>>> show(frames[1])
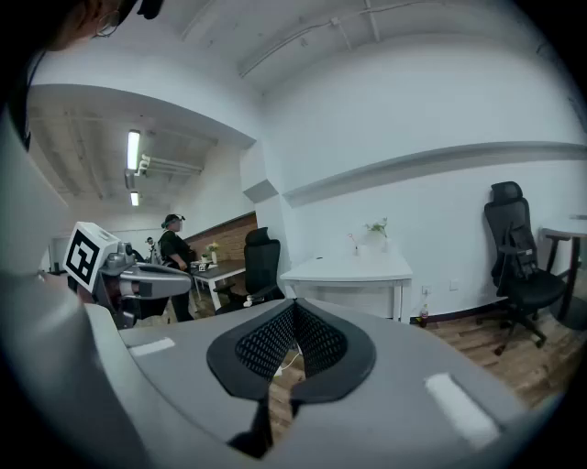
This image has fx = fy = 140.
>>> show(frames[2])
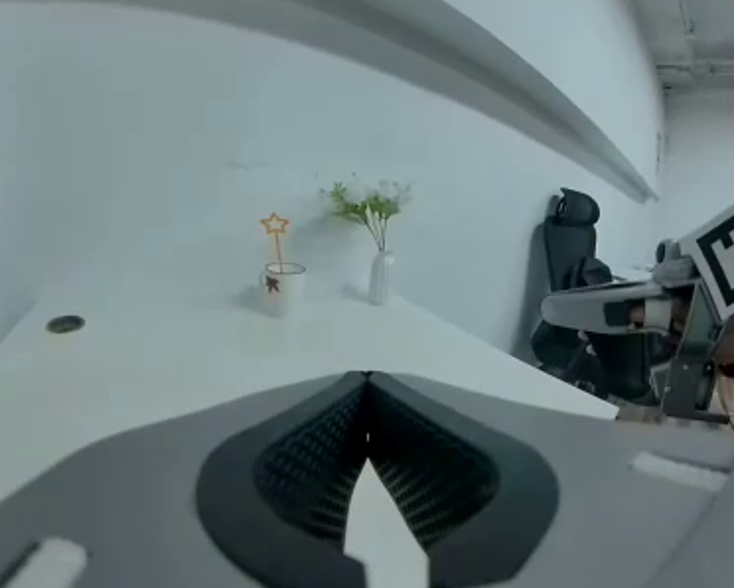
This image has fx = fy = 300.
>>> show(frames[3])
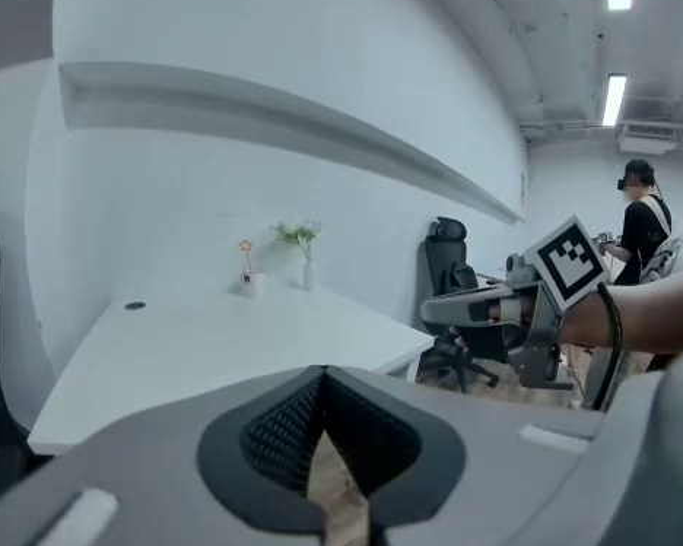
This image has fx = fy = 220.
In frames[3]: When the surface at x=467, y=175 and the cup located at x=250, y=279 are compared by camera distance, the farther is the surface at x=467, y=175.
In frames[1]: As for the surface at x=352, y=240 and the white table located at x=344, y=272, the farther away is the surface at x=352, y=240.
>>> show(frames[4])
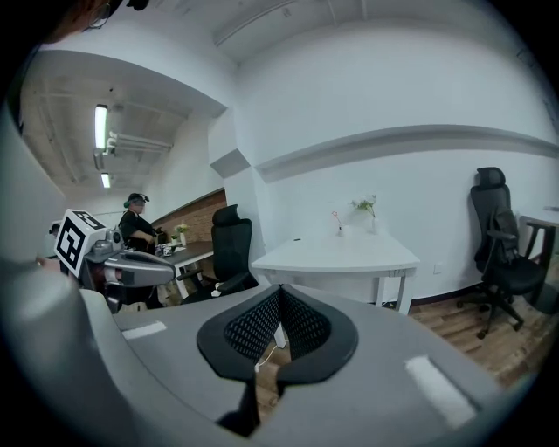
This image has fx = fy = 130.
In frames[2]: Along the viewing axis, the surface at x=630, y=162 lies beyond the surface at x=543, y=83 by 0.84 m.
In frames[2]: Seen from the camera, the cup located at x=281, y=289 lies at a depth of 0.54 m.
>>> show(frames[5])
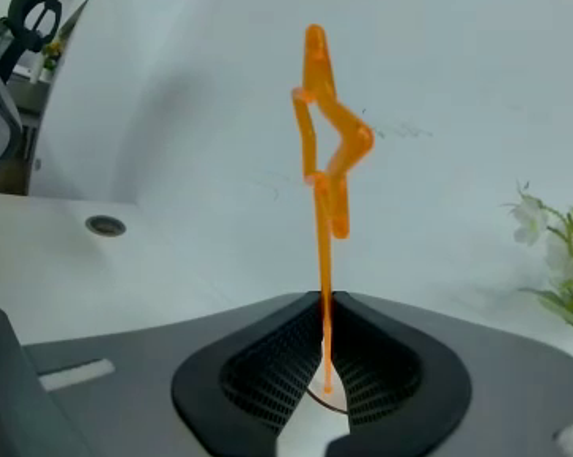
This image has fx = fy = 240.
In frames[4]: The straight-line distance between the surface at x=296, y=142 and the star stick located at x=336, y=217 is 0.68 m.
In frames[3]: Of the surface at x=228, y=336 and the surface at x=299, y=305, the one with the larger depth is the surface at x=299, y=305.
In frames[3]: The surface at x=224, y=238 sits 0.72 m from the camera.
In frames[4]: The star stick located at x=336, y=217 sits 1.03 m from the camera.
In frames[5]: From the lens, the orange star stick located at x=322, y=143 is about 0.26 m away.
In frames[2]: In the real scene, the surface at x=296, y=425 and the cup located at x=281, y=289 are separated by 0.48 m, point to point.
